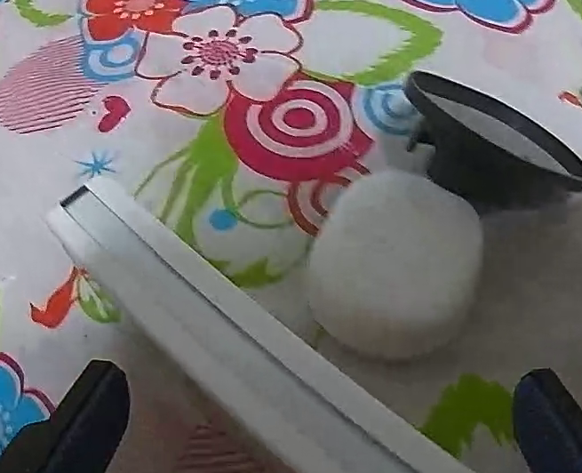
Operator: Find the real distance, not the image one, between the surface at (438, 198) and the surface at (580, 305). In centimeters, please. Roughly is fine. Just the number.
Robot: 6
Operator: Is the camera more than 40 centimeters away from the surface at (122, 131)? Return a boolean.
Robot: False
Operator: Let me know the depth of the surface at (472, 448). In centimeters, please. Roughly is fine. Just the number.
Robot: 13
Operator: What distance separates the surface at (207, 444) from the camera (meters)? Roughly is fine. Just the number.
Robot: 0.14
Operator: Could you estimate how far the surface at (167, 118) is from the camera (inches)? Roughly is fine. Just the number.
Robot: 8
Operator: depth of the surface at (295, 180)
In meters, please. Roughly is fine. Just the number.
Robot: 0.18
